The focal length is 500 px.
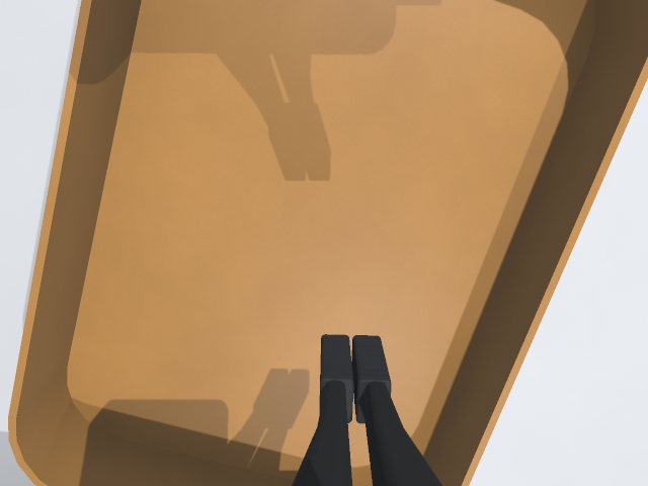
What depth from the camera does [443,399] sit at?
0.273 meters

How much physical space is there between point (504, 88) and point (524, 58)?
16 mm

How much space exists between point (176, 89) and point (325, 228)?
0.095 m

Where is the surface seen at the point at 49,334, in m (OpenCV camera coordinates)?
(-0.125, 0.042, 0.227)

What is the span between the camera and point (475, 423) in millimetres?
235

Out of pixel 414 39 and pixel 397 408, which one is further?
pixel 397 408

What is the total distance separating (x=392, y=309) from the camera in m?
0.259

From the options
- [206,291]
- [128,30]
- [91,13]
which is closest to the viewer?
[91,13]

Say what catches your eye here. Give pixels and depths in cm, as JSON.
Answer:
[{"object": "tray", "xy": [307, 224], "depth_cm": 24.7}]

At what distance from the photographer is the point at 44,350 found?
0.743ft

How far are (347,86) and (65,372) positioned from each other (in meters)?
0.205

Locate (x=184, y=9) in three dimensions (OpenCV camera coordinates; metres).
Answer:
(-0.062, -0.104, 0.222)

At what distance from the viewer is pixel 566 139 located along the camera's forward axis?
0.228 meters

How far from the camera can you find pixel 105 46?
0.199m

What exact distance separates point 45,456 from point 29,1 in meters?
0.208

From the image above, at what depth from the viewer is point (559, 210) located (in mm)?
216

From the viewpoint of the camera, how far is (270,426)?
27.5 cm
